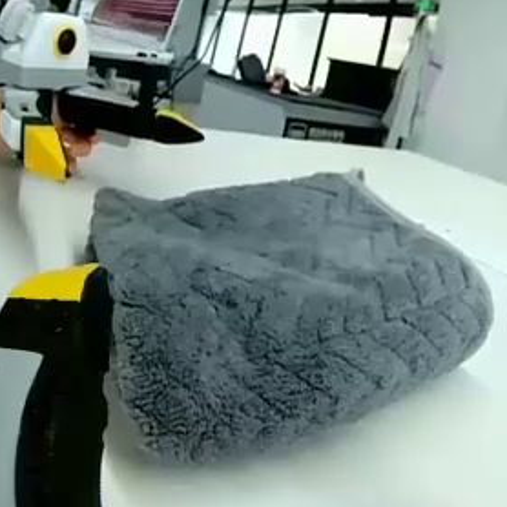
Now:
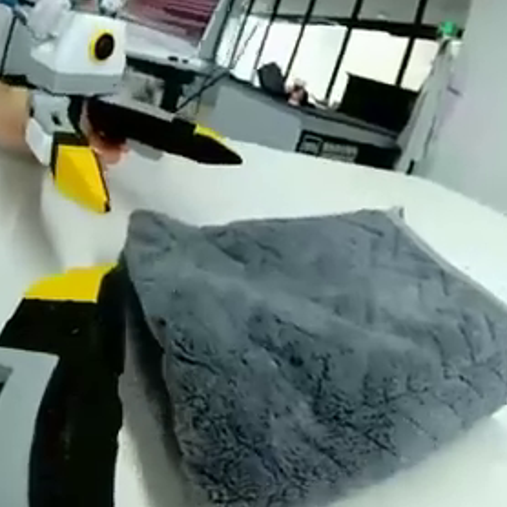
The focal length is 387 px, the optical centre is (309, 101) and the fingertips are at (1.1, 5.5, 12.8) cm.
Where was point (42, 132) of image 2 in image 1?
[11, 118]
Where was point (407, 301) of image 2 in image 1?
[357, 253]
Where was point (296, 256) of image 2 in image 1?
[250, 219]
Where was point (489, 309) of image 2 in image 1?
[441, 255]
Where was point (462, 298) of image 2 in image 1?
[415, 248]
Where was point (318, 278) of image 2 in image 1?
[267, 234]
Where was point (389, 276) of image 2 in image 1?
[341, 231]
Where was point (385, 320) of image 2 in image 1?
[330, 269]
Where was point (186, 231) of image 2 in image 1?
[147, 205]
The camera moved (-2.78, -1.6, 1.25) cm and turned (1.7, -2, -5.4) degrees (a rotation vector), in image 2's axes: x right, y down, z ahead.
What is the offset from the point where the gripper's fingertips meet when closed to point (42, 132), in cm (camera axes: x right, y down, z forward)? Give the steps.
Match in image 1: (11, 118)
Lens distortion: too large to triangulate
Depth ≈ 19.6 cm
Right of the camera ≈ -16.4 cm
Down from the camera ≈ 1.9 cm
From the fingertips = (right, down, depth) - fingertips = (-16.4, 1.9, 19.6) - (1.1, 5.5, 12.8) = (-17.5, -3.6, 6.8) cm
Is that point where the fingertips would close? no
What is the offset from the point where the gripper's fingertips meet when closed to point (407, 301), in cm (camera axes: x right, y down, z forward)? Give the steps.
Match in image 1: (357, 253)
Lens distortion: too large to triangulate
Depth ≈ 18.0 cm
Right of the camera ≈ 5.2 cm
Down from the camera ≈ 10.6 cm
From the fingertips = (right, down, depth) - fingertips = (5.2, 10.6, 18.0) - (1.1, 5.5, 12.8) = (4.1, 5.1, 5.2) cm
Is that point where the fingertips would close? no
